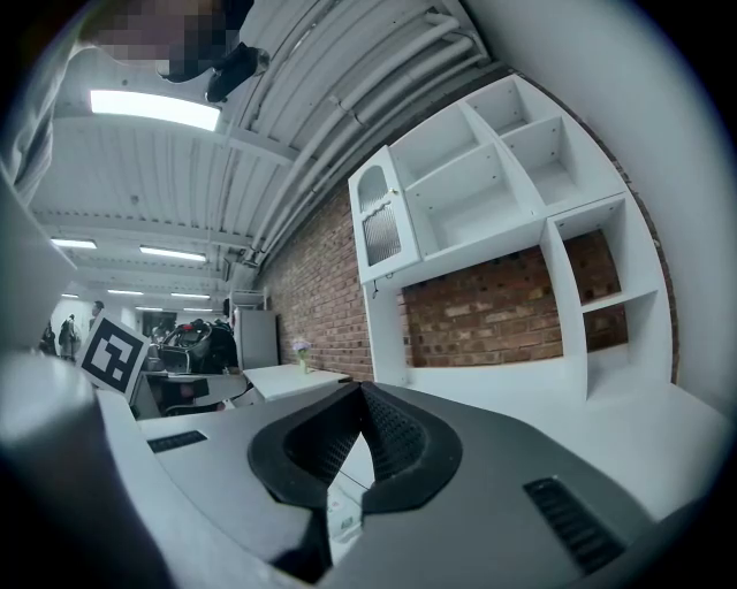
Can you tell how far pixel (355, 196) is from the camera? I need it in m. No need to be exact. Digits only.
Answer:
0.8
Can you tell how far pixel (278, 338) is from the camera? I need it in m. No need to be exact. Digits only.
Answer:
2.3
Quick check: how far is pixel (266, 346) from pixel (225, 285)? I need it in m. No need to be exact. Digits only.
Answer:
2.8
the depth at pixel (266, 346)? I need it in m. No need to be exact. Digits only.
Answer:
2.0
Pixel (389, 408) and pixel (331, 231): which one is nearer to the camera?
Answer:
pixel (389, 408)
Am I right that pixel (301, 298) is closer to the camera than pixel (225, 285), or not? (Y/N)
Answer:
Y
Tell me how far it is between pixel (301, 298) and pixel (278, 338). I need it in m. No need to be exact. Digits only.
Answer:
0.9
